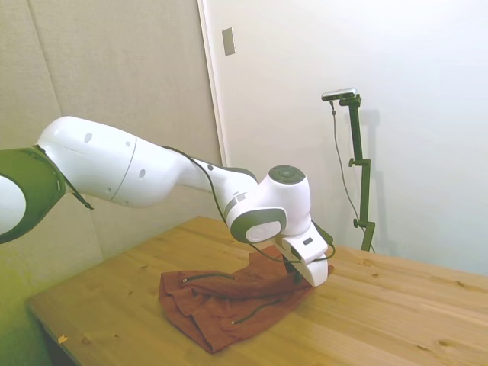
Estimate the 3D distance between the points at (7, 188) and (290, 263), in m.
0.60
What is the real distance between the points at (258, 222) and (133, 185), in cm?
22.9
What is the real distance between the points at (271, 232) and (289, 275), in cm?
26.8
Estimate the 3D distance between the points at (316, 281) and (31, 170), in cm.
53.4
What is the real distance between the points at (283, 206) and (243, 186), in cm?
9.2
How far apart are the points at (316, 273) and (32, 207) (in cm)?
50.3
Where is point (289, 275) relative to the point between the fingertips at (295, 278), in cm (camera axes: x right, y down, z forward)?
-1.5, -0.7, 0.2
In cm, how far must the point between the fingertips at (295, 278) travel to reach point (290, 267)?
4.1
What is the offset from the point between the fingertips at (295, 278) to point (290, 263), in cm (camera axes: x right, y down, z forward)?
-1.7, -4.6, -2.4
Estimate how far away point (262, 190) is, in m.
0.56
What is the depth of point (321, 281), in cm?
63.3
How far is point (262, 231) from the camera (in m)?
0.56
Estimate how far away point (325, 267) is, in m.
0.62
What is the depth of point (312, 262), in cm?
60.9
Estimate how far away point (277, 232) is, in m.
0.57
